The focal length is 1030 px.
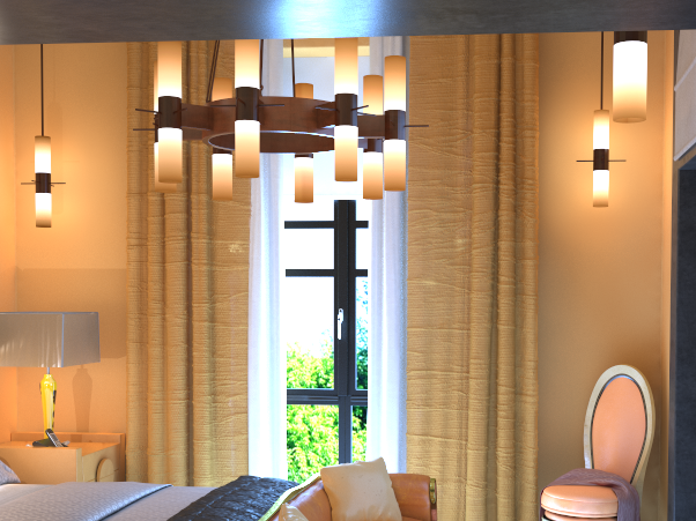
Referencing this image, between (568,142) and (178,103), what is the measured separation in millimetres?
2735

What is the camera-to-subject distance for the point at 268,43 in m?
6.16

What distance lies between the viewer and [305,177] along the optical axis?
15.4 feet

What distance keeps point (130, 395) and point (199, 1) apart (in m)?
4.28

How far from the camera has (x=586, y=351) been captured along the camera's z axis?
5866mm

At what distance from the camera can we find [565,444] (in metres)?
5.87

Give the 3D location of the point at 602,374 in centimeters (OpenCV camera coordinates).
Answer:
(145, 65, 573)

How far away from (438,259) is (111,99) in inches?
87.8

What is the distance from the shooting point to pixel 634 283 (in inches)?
230

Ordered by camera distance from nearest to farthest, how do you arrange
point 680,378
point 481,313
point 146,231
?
1. point 680,378
2. point 481,313
3. point 146,231

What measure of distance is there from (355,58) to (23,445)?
139 inches

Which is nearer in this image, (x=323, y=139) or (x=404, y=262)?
(x=323, y=139)

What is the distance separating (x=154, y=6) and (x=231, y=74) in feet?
13.0

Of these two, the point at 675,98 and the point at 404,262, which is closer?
the point at 675,98

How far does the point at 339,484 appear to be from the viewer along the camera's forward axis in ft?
16.3

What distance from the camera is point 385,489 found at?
16.4 ft

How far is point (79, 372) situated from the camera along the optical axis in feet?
21.0

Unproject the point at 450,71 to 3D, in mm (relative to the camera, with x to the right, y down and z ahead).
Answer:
(586, -1077, 5917)

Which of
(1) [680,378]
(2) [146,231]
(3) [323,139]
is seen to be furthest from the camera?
(2) [146,231]

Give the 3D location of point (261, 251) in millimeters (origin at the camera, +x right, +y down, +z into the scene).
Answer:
(-500, -51, 6061)

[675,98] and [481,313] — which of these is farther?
[481,313]

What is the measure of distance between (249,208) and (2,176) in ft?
5.00

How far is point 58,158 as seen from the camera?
21.2ft
